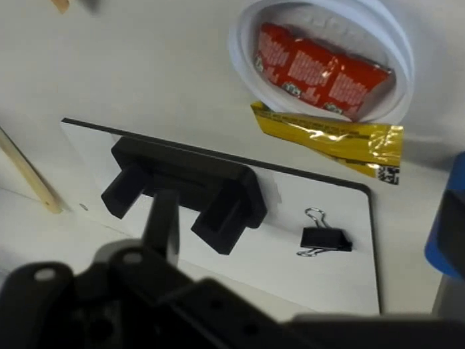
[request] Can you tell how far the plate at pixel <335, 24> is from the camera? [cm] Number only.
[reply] 22.6
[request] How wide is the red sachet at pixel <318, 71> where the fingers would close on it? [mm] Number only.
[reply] 31
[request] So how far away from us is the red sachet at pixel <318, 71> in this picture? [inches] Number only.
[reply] 9.6
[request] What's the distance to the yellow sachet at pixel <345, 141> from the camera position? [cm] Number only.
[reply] 25.9
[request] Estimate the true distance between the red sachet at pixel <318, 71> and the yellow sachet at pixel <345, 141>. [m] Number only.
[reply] 0.042
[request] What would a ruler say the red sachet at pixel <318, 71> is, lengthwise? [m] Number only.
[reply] 0.067
